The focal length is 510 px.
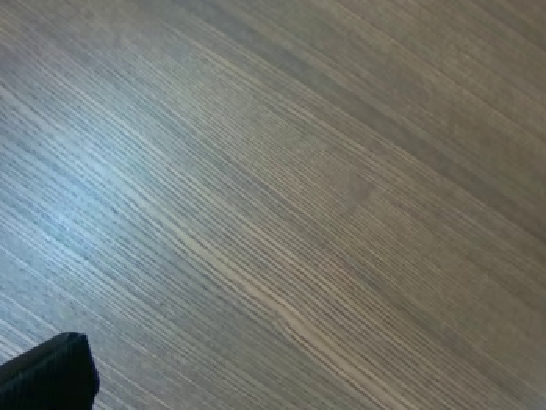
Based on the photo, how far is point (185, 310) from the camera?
266mm

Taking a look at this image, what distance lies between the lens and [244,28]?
319 mm

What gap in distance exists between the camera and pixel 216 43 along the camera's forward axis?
314 millimetres

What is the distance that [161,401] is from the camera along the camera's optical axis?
0.253 metres

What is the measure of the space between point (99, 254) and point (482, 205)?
22.1 centimetres

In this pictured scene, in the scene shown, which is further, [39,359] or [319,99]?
[319,99]

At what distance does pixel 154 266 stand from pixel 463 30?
0.261 m

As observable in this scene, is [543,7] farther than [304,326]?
Yes

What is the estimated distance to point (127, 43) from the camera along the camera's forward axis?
0.306m

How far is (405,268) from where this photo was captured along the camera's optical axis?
286mm

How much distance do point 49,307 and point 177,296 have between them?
5.9cm

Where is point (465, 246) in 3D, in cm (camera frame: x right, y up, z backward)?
(11.6, -2.5, -29.5)

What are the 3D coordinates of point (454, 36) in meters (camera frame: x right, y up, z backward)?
(0.128, 0.119, -0.340)

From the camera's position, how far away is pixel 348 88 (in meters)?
0.316

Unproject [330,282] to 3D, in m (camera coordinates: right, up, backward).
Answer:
(0.032, -0.042, -0.279)

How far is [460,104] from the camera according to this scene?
1.063 ft

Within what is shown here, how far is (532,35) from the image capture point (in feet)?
1.153

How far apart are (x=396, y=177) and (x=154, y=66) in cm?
15.8

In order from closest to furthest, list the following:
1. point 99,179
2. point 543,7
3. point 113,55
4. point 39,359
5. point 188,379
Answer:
point 39,359, point 188,379, point 99,179, point 113,55, point 543,7

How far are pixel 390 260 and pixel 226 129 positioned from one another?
0.396 ft

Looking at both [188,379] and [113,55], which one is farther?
[113,55]

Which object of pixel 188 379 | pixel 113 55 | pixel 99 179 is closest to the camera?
pixel 188 379

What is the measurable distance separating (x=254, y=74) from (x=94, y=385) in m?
0.237
